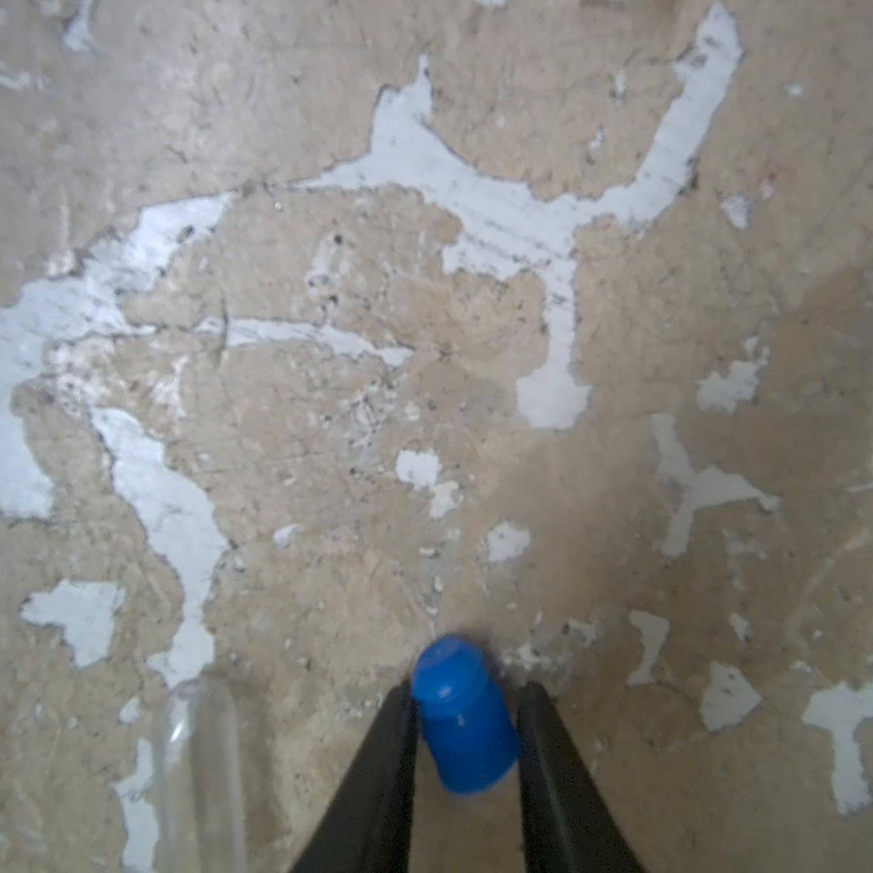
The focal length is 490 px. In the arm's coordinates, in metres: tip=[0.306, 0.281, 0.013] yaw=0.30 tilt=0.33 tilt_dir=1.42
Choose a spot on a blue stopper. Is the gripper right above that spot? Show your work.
Blue stopper: at (470, 735)
Spot straight below the gripper: (467, 713)
Offset right in the picture ≈ -0.001 m
Offset up in the picture ≈ 0.003 m
Picture right, in the arm's axes = (cos(yaw), sin(yaw)) = (cos(0.30), sin(0.30)) = (0.955, 0.296)
Picture up, in the arm's axes = (-sin(yaw), cos(yaw)) = (-0.296, 0.955)
Move = offset right × picture right + offset up × picture up = -0.001 × (0.955, 0.296) + 0.003 × (-0.296, 0.955) = (-0.002, 0.003) m
Goal = tip + move = (0.306, 0.281) + (-0.002, 0.003) = (0.304, 0.284) m
Length of the move = √((-0.002)² + 0.003²) = 0.004 m
Lined up (within 0.02 m)? 0.004 < 0.02, so yes
